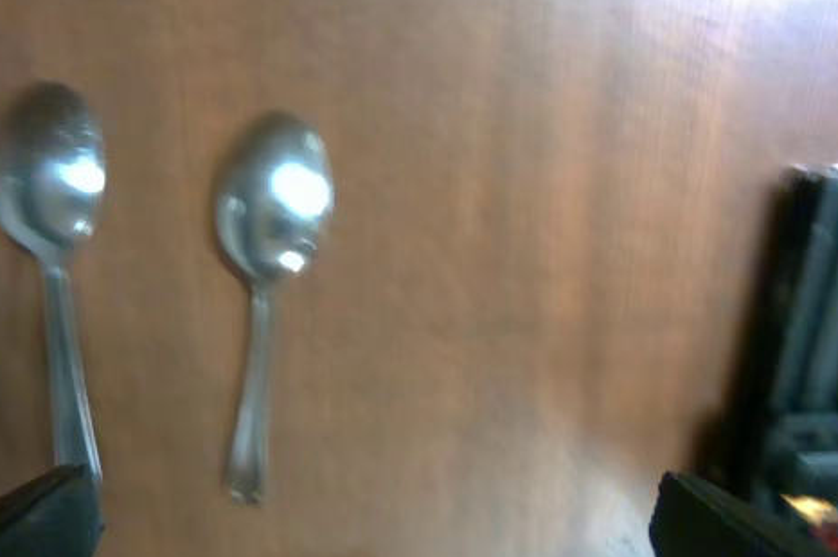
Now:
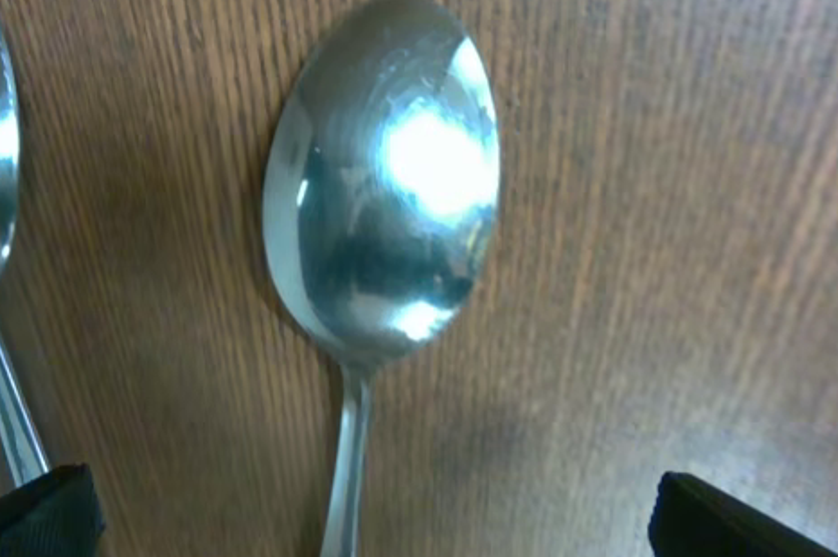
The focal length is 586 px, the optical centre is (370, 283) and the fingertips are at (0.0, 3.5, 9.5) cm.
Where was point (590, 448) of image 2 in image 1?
[385, 335]
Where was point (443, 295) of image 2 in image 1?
[304, 247]
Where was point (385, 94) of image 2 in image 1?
[275, 157]
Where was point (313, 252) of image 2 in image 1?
[240, 229]
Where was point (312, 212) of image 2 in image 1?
[240, 213]
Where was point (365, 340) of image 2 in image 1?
[267, 269]
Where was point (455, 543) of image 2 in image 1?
[323, 401]
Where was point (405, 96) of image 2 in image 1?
[284, 157]
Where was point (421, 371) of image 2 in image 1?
[296, 293]
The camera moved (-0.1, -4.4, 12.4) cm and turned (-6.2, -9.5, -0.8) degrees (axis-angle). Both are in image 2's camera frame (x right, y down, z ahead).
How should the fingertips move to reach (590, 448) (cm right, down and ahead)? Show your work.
Same point in image 1: (385, 335)
Lens distortion: small
Corrected for the turn = (385, 335) rotated by (6.2, 9.5, 0.8) degrees = (483, 273)
Parallax in y = 273 - 448 = -175 px
Pixels from centre = 273 - 283 = -10 px
Depth = (focal length · move down - pixels from centre · move ahead) / parallax = (586 · (-4.4) - (-10) · 12.4) / (-175) = (-2578.4 - (-124)) / (-175) = -2454.4 / (-175) = 14.0 cm
Right of the camera = (x - centre x) · depth / focal length = (590 - 370) · 14.0 / 586 = 5.3 cm
Down from the camera = (y - centre y) · depth / focal length = (448 - 283) · 14.0 / 586 = 3.9 cm
Offset = (right, down, depth) - fingertips = (5.3, 3.9, 14.0) - (0.0, 3.5, 9.5) = (5.3, 0.4, 4.5) cm
Would the fingertips close on that exact spot? no
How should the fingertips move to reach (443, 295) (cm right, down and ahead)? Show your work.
Same point in image 1: (304, 247)
Lens distortion: small
Corrected for the turn = (304, 247) rotated by (6.2, 9.5, 0.8) degrees = (402, 183)
Parallax in y = 183 - 295 = -112 px
Pixels from centre = 183 - 283 = -100 px
Depth = (focal length · move down - pixels from centre · move ahead) / parallax = (586 · (-4.4) - (-100) · 12.4) / (-112) = (-2578.4 - (-1240)) / (-112) = -1338.4 / (-112) = 12.0 cm
Right of the camera = (x - centre x) · depth / focal length = (443 - 370) · 12.0 / 586 = 1.5 cm
Down from the camera = (y - centre y) · depth / focal length = (295 - 283) · 12.0 / 586 = 0.2 cm
Offset = (right, down, depth) - fingertips = (1.5, 0.2, 12.0) - (0.0, 3.5, 9.5) = (1.5, -3.3, 2.5) cm
Would the fingertips close on that exact spot? no
